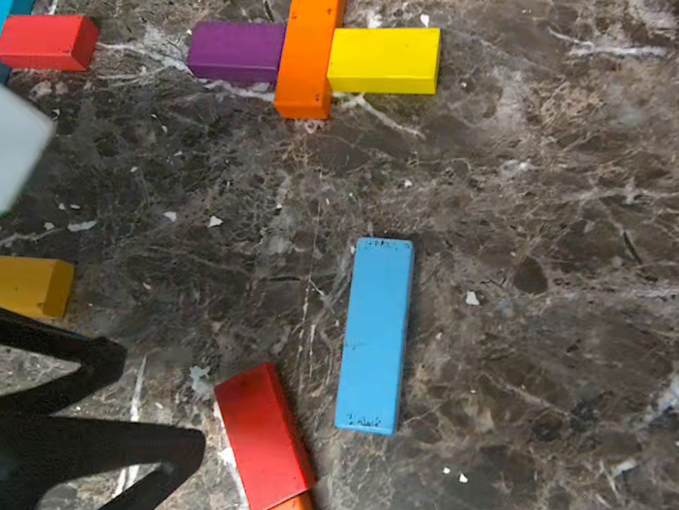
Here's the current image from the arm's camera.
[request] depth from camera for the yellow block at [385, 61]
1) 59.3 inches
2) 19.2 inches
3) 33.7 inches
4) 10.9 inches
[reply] 4
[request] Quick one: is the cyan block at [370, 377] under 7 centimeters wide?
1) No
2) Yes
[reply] 2
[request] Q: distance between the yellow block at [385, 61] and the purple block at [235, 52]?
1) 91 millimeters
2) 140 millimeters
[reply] 1
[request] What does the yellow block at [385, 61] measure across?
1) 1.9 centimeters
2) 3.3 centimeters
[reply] 2
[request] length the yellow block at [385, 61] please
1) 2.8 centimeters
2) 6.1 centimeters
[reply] 2
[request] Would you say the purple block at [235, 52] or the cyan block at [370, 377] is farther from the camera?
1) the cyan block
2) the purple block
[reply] 2
